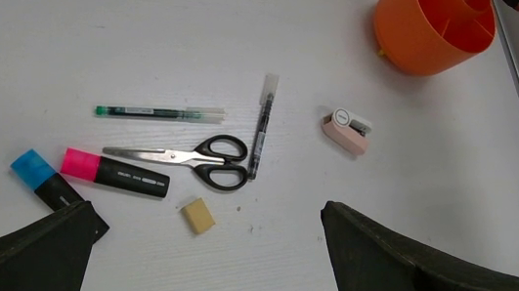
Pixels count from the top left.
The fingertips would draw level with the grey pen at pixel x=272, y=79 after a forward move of 0.309 m.
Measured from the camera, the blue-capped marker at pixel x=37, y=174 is 0.346 m away.
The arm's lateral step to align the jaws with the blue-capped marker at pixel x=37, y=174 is 0.163 m to the left.
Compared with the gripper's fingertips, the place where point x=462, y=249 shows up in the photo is lower.
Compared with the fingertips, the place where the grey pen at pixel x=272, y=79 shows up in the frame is higher.
